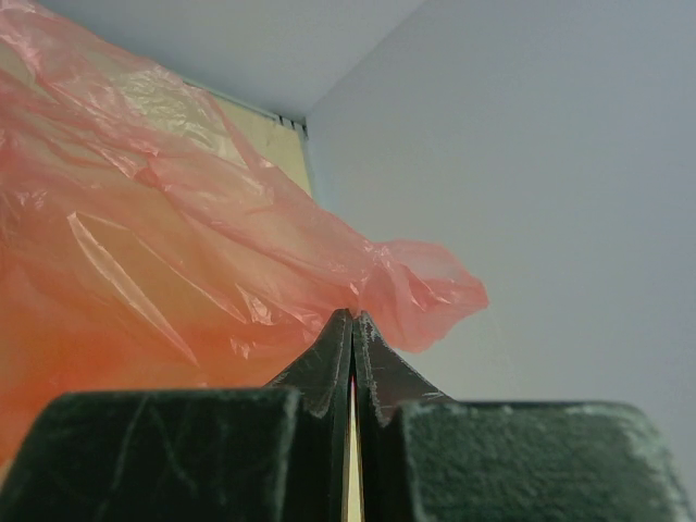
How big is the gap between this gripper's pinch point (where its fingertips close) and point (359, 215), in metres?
0.622

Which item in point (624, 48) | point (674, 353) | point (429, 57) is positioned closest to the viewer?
point (674, 353)

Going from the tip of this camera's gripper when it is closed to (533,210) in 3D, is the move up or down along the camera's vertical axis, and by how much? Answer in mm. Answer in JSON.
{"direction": "up", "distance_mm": 92}

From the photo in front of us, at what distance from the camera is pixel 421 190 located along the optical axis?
677 millimetres

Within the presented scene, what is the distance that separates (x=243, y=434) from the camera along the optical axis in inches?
1.25

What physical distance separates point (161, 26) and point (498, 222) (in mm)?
584

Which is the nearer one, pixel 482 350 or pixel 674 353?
pixel 674 353

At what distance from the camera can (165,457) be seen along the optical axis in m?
0.031

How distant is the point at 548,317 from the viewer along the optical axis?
1.735 feet

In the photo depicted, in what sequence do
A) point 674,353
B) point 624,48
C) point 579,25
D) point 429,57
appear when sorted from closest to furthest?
1. point 674,353
2. point 624,48
3. point 579,25
4. point 429,57

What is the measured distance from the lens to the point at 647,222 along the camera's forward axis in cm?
46.5

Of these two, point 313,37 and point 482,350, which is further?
point 313,37

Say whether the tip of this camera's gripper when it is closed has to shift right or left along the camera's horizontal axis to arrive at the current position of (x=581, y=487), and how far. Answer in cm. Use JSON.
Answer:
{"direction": "right", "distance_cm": 1.7}

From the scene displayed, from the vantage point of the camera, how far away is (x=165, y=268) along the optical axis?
174mm

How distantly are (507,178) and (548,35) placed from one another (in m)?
0.194

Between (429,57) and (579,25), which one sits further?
(429,57)

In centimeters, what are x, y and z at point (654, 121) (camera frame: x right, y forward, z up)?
(33.0, 46.9, 16.3)

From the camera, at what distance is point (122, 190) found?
17.9 centimetres

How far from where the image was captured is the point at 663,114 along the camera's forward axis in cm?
46.3

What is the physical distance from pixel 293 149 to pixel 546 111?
0.455 m

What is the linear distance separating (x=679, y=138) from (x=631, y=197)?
0.073 metres

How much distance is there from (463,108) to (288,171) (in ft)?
1.063

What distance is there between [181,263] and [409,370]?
11.6 cm

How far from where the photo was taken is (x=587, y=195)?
20.10 inches

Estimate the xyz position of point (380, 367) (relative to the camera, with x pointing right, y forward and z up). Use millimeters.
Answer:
(5, 92, -21)

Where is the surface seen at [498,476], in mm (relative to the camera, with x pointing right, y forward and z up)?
(10, 30, -15)

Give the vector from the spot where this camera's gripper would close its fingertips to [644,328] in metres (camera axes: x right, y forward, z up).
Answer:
(0.314, 0.310, -0.049)
